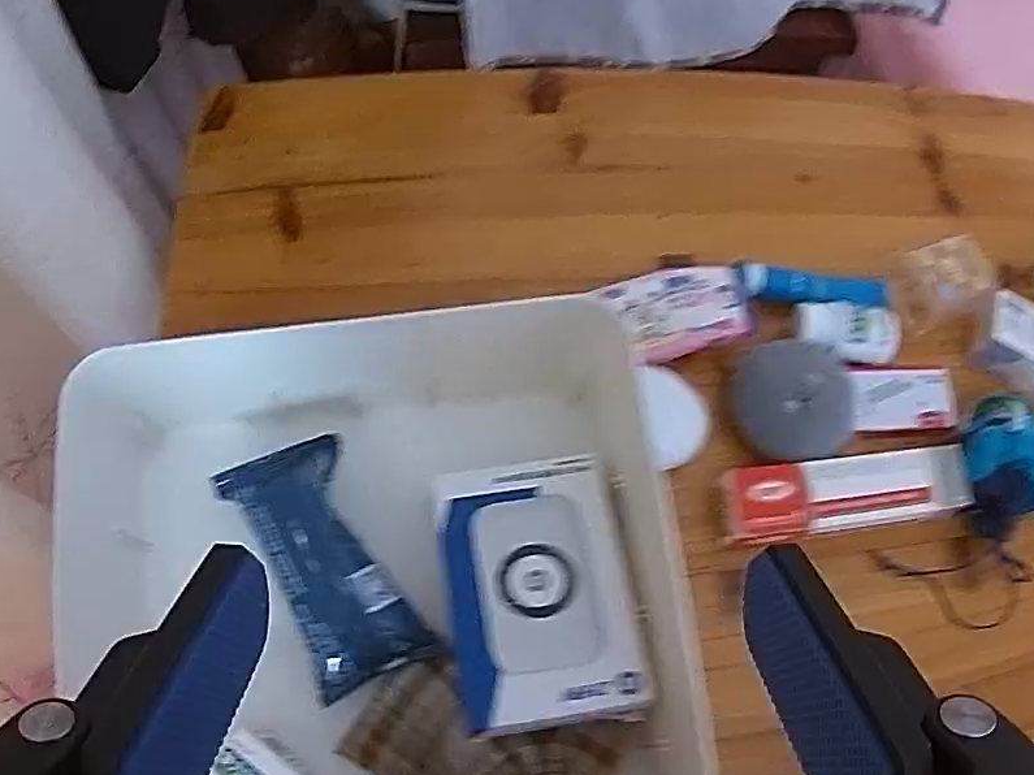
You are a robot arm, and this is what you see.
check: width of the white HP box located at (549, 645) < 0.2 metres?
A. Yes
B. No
A
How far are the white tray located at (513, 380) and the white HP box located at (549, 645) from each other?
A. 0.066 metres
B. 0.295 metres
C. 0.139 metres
C
